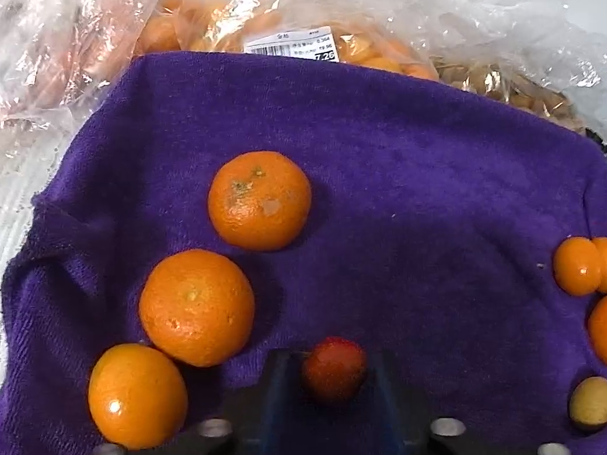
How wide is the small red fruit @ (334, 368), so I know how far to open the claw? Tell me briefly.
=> 2.0 cm wide.
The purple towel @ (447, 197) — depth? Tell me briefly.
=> Looks like 18.7 cm.
